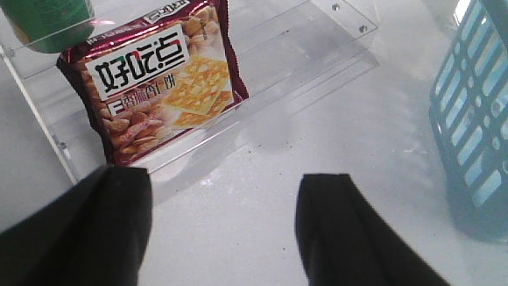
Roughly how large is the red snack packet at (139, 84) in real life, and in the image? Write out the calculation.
Actual size ≈ 13.4 cm
Opposite edges: (87, 112), (228, 38)
Apparent size = √((228 − 87)² + (112 − 38)²) = 159 px
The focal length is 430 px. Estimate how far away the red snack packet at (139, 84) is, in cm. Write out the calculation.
Depth = focal length × actual size / apparent size = 430 × 13.4 / 159 = 36.2 cm
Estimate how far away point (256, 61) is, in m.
0.485
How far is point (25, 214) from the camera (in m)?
0.378
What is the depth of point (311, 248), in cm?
9.8
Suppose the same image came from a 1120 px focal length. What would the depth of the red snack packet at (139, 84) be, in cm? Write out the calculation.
Depth = focal length × actual size / apparent size = 1120 × 13.4 / 159 = 94.4 cm
